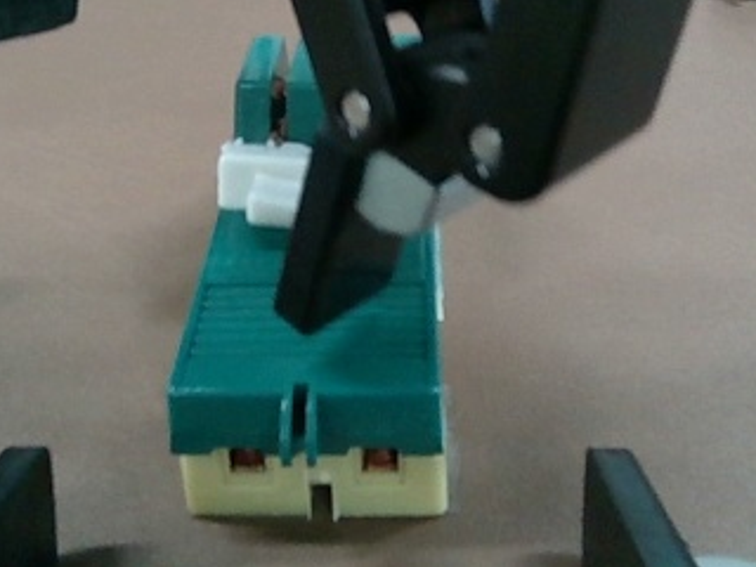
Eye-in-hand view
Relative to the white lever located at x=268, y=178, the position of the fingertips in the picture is lower.
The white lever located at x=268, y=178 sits 5.9 cm from the gripper's fingertips.
